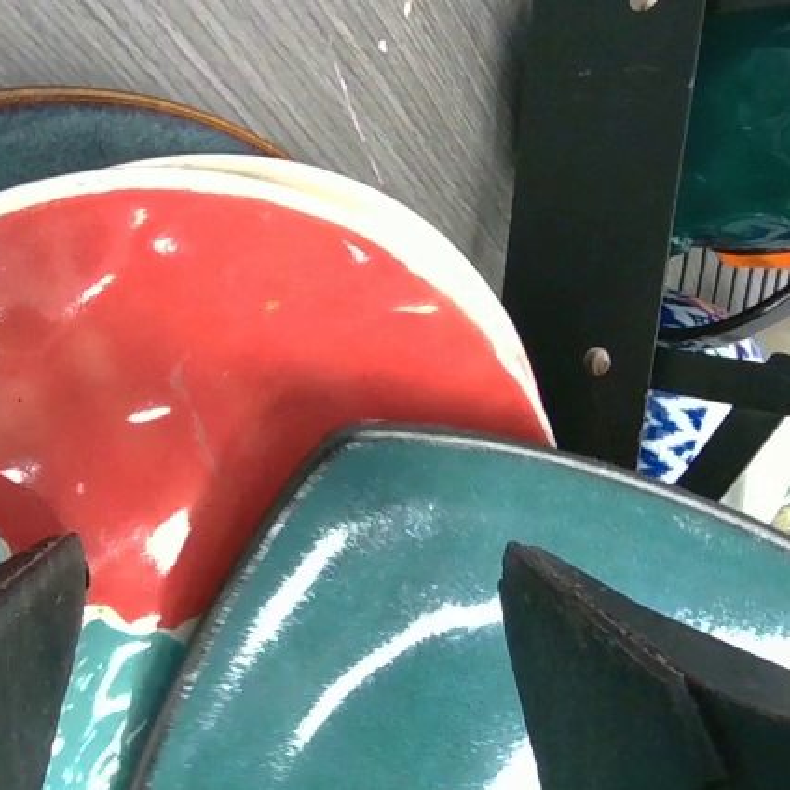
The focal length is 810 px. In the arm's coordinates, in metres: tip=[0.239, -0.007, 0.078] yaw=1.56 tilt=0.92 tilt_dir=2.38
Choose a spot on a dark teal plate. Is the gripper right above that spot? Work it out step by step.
Dark teal plate: at (340, 777)
Going straight down, the gripper lands at: (250, 532)
Offset right in the picture ≈ 0.016 m
Offset up in the picture ≈ -0.058 m
Picture right, in the arm's axes = (cos(yaw), sin(yaw)) = (cos(1.56), sin(1.56)) = (0.011, 1.000)
Picture up, in the arm's axes = (-sin(yaw), cos(yaw)) = (-1.000, 0.011)
Move = offset right · picture right + offset up · picture up = 0.016 · (0.011, 1.000) + (-0.058) · (-1.000, 0.011) = (0.058, 0.015) m
Target = tip + move = (0.239, -0.007) + (0.058, 0.015) = (0.297, 0.008) m
Distance to move = √(0.058² + 0.015²) = 0.060 m
Lined up (within 0.02 m)? 0.060 ≥ 0.02, so no
